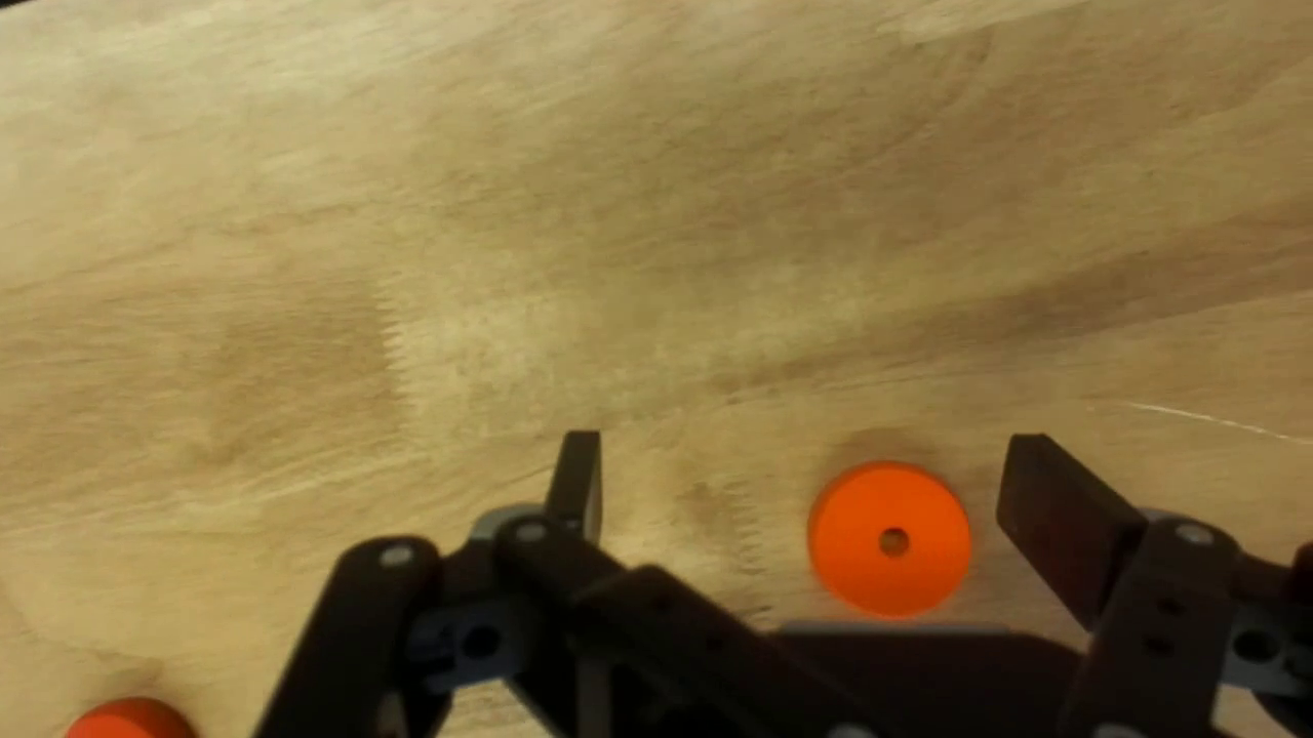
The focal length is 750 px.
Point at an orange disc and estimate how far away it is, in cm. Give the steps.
Position in the image: (886, 529)
Endpoints: (808, 540), (969, 540)
Size in the image = 969 - 808 = 161 px
Actual size: about 3.7 cm
Distance = focal length * actual size / size in the image = 750 * 3.7 / 161 = 17.2 cm
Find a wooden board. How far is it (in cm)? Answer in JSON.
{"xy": [795, 239], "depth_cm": 18.6}
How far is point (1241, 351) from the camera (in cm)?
17.5
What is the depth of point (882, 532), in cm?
17.7
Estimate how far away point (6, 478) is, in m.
0.21
